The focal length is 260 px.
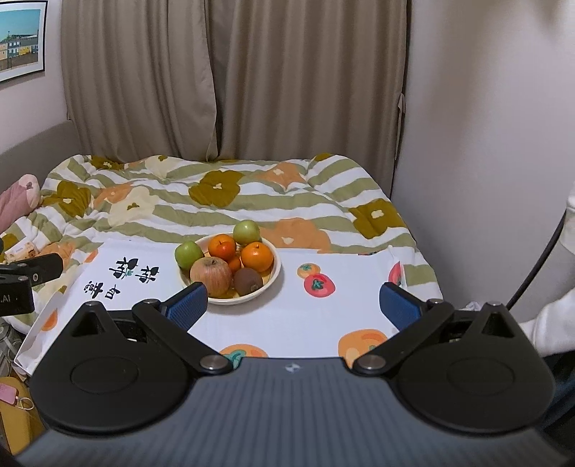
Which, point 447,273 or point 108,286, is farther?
point 447,273

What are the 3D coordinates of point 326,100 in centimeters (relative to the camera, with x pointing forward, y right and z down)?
(137.0, 19.7, -66.6)

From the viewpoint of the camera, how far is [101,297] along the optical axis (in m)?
0.424

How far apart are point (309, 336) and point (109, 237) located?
0.907 metres

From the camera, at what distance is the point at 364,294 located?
1.569ft

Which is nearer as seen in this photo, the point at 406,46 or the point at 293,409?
the point at 293,409

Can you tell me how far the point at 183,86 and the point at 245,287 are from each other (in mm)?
1219

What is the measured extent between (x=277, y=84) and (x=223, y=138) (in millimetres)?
420

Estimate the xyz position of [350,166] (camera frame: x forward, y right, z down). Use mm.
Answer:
(1232, 279, -257)

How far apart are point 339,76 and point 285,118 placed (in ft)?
1.273

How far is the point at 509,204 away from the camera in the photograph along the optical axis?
607 millimetres

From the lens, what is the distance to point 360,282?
50.6 centimetres

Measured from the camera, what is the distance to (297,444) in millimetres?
34

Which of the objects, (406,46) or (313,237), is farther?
(406,46)

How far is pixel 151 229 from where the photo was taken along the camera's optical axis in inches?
36.92

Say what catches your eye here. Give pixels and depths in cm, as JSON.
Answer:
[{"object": "brown kiwi", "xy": [248, 280], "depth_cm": 44.5}, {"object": "green-striped flowered quilt", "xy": [216, 201], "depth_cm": 109.8}, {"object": "white printed cloth", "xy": [323, 313], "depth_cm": 44.1}, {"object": "large reddish apple", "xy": [211, 274], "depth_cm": 42.2}, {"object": "cream bowl", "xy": [275, 272], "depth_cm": 47.7}]

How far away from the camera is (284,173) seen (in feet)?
4.334

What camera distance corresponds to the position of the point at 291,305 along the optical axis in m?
0.457
